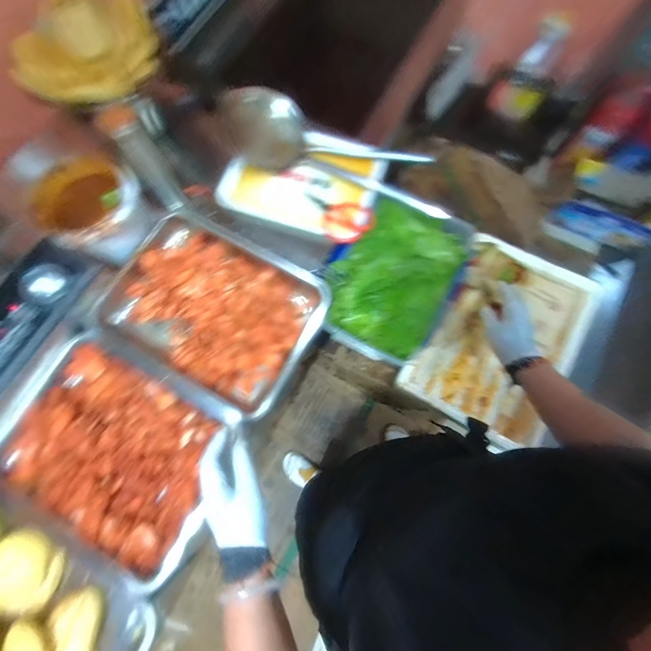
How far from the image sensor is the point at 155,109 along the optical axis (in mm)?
797

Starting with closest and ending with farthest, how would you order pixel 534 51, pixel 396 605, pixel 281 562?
1. pixel 396 605
2. pixel 281 562
3. pixel 534 51

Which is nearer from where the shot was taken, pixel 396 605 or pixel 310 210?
pixel 396 605

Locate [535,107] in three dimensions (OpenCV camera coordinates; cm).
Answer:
(105.8, -109.7, 160.4)

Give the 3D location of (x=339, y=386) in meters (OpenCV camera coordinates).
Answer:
(0.065, 0.276, 1.451)

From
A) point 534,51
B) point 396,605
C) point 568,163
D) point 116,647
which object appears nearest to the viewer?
point 396,605

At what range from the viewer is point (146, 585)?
0.513m

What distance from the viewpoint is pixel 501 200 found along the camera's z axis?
1.638m

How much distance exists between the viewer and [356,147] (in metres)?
0.779

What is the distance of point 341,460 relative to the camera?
4.407 feet

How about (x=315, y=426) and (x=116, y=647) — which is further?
(x=315, y=426)

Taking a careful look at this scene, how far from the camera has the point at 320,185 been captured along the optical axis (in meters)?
0.760

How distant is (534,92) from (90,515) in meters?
2.219

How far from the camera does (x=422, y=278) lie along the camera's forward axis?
2.258ft

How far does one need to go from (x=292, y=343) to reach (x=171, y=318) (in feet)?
0.880

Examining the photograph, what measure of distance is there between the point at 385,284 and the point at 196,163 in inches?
29.95

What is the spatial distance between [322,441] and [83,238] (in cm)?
119.2

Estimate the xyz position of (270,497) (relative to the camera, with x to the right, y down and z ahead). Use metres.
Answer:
(-0.234, 0.735, 1.360)

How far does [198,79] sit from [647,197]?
2360mm

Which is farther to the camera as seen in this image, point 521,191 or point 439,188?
point 439,188

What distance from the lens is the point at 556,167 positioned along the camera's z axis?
1747mm

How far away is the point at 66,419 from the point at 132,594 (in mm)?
321

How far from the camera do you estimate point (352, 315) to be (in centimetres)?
74.1
